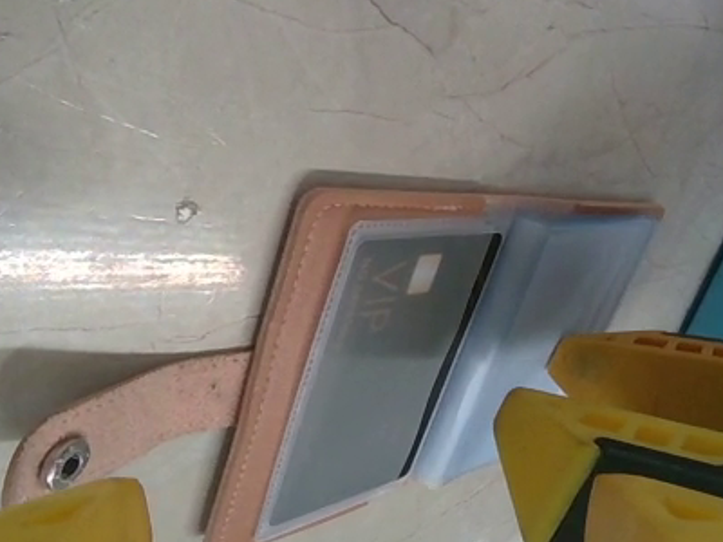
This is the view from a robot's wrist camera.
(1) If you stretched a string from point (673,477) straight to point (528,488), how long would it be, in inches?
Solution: 1.5 in
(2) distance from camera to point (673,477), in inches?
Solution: 5.9 in
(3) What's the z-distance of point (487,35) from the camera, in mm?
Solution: 159 mm
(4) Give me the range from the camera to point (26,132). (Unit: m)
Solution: 0.109 m
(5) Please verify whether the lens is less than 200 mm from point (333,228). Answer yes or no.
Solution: Yes
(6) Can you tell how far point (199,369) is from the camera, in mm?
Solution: 157 mm
